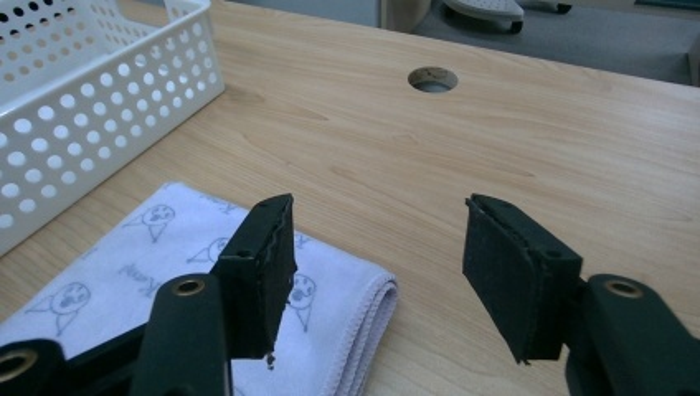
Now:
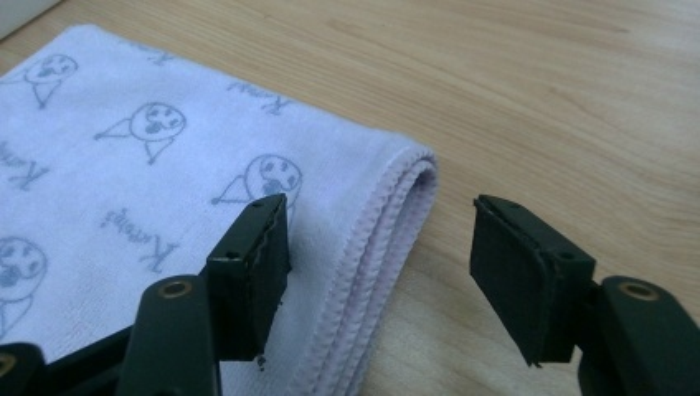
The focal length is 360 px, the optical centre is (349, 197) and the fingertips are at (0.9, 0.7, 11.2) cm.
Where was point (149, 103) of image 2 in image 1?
[219, 238]
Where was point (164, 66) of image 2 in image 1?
[229, 214]
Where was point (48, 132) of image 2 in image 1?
[159, 258]
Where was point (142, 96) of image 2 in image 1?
[215, 233]
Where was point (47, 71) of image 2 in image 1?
[156, 217]
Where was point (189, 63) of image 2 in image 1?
[243, 210]
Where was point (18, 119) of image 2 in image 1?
[141, 249]
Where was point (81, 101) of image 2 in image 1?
[178, 237]
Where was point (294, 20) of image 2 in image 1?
[307, 166]
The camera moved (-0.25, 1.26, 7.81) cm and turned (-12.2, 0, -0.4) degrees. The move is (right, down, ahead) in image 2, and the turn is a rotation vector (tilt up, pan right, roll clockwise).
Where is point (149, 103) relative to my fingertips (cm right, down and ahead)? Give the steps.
In image 1: (219, 238)
Lens distortion: small
Without the rotation = (219, 238) rotated by (12.2, 0, 0.4) degrees = (219, 160)
Parallax in x = 219 − 149 = 70 px
Pixels from centre = 219 − 349 = -130 px
Depth = (focal length × move right − pixels from centre × move ahead) ÷ parallax = (360 × (-0.25) − (-130) × 7.81) ÷ 70 = (-90 − (-1015.3)) ÷ 70 = 925.3 ÷ 70 = 13.2 cm
Right of the camera = (x − centre x) × depth ÷ focal length = (149 − 349) × 13.2 ÷ 360 = -7.3 cm
Down from the camera = (y − centre y) × depth ÷ focal length = (103 − 197) × 13.2 ÷ 360 = -3.4 cm
From the fingertips = (right, down, depth) − fingertips = (-7.3, -3.4, 13.2) − (0.9, 0.7, 11.2) = (-8.2, -4.1, 2.0) cm
If I closed now, would that point be between the fingertips? no
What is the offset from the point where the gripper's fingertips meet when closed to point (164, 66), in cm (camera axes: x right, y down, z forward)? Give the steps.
In image 1: (229, 214)
Lens distortion: small
Without the rotation = (229, 214) rotated by (12.2, 0, 0.4) degrees = (228, 136)
Parallax in y = 136 − 66 = 70 px
Pixels from centre = 136 − 197 = -61 px
Depth = (focal length × move down − pixels from centre × move ahead) ÷ parallax = (360 × 1.26 − (-61) × 7.81) ÷ 70 = (453.6 − (-476.41)) ÷ 70 = 930.01 ÷ 70 = 13.3 cm
Right of the camera = (x − centre x) × depth ÷ focal length = (164 − 349) × 13.3 ÷ 360 = -6.8 cm
Down from the camera = (y − centre y) × depth ÷ focal length = (66 − 197) × 13.3 ÷ 360 = -4.8 cm
From the fingertips = (right, down, depth) − fingertips = (-6.8, -4.8, 13.3) − (0.9, 0.7, 11.2) = (-7.7, -5.5, 2.1) cm
If I closed now, would that point be between the fingertips? no
